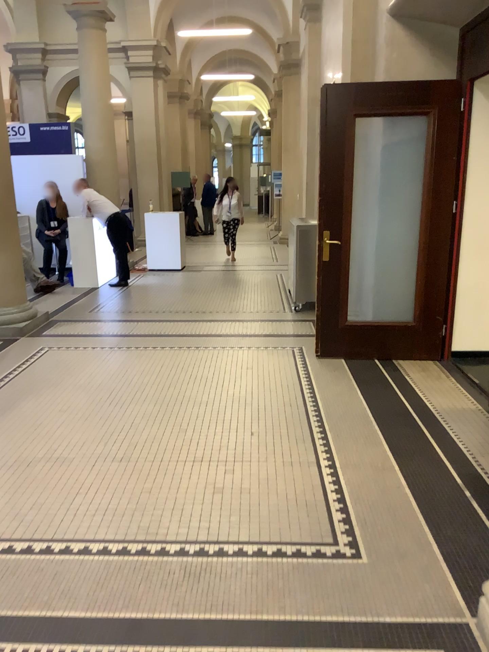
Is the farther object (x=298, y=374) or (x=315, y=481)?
(x=298, y=374)

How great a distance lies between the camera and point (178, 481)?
2.70m

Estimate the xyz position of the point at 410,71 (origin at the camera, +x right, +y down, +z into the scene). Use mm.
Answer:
(1303, -1935, 4227)

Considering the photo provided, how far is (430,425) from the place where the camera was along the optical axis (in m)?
3.28

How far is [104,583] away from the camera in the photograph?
2027 millimetres

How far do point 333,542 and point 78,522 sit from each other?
3.66 ft

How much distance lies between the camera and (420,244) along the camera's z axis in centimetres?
448

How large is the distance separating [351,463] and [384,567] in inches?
30.9

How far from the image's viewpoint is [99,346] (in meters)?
4.89

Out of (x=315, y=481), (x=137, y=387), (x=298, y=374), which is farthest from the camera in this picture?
(x=298, y=374)

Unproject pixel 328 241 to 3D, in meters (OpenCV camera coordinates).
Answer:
(0.69, -0.62, 4.38)

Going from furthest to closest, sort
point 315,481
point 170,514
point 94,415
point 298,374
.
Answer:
1. point 298,374
2. point 94,415
3. point 315,481
4. point 170,514

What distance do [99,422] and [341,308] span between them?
218cm

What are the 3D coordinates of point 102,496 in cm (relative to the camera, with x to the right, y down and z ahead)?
(-68, 85, 258)

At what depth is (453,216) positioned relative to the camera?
166 inches

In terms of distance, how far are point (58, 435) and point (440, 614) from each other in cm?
225

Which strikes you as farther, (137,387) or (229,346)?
(229,346)

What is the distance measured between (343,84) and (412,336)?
2.12m

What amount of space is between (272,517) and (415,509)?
2.15 feet

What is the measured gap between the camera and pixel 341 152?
4.18 meters

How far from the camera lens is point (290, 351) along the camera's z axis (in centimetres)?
475

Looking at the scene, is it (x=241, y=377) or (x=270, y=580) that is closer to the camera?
(x=270, y=580)

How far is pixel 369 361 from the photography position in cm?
445
